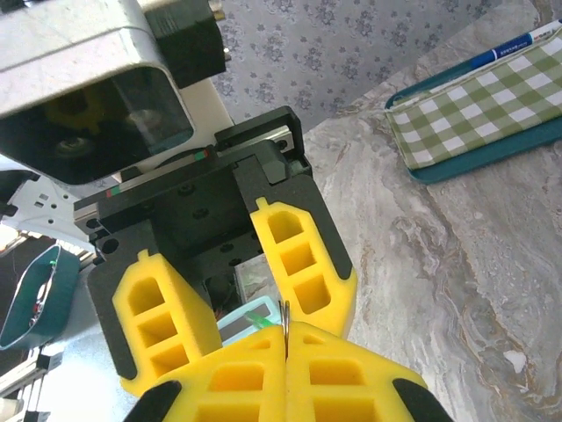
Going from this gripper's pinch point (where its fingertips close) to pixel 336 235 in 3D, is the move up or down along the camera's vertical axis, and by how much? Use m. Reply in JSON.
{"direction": "up", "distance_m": 0.027}

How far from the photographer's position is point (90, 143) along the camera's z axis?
0.088 m

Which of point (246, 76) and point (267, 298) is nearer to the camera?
point (267, 298)

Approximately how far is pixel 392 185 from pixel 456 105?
17.0cm

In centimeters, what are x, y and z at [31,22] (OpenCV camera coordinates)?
(-5.2, -3.9, 7.1)

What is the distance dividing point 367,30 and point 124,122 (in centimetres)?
70.8

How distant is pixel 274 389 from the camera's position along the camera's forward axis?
0.061 m

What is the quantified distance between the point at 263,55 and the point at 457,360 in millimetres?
586

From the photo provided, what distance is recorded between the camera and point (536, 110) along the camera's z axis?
0.478 metres

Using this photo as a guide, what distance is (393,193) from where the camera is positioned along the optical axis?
1.766 feet

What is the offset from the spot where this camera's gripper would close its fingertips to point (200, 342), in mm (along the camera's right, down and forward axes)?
(-27, 7, 18)

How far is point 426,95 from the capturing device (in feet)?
1.963

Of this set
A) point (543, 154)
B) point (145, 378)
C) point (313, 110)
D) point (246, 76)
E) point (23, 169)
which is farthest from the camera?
point (313, 110)

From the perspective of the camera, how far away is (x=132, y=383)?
0.103m

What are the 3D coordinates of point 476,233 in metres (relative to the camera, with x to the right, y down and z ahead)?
(0.252, 0.029, 0.443)

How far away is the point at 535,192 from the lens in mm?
433

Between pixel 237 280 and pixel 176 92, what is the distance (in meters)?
0.544

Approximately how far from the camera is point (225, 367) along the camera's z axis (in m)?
0.071

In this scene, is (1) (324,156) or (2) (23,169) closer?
(2) (23,169)

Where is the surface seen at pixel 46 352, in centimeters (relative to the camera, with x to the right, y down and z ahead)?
(-53.6, 32.1, 77.4)

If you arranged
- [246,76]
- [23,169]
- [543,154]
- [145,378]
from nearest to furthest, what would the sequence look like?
[145,378] < [23,169] < [543,154] < [246,76]

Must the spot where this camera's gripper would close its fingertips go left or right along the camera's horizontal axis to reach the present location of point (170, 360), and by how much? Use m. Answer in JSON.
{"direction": "left", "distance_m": 0.037}

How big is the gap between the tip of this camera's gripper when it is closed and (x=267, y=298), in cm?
41.9

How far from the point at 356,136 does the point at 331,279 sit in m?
0.573

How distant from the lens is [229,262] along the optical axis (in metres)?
0.172

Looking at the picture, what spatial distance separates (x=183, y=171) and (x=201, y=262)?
0.051m

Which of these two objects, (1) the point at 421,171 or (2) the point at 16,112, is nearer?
(2) the point at 16,112
